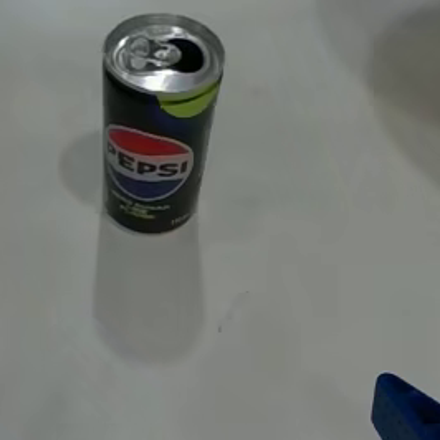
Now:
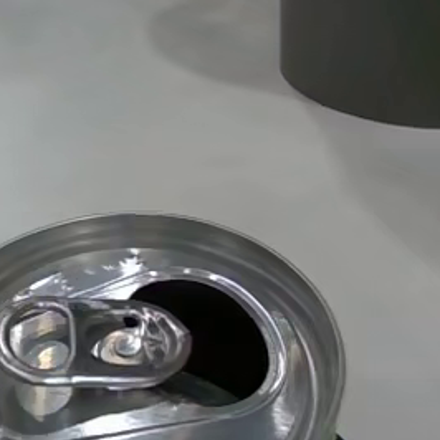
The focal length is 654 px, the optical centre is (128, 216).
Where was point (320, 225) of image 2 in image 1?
[289, 36]
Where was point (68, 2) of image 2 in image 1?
out of view
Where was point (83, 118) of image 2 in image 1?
out of view
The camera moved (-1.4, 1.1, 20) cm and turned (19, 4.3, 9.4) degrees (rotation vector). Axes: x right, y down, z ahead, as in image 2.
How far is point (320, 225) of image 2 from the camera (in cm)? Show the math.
Same point in image 1: (289, 36)
Lens distortion: small
With the camera's turn undone = (289, 36) rotated by (-19, -4.3, -9.4) degrees = (220, 239)
Shift in x = 220 - 320 = -100 px
Pixels from centre = 220 - 128 = 92 px
Depth = (focal length · move right - pixels from centre · move ahead) / shift = (654 · (-1.4) - 92 · 20) / (-100) = (-915.6 - 1840) / (-100) = -2755.6 / (-100) = 27.6 cm
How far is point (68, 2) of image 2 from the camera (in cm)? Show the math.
Same point in image 1: out of view, so can't triangulate
Depth ≈ 53.7 cm
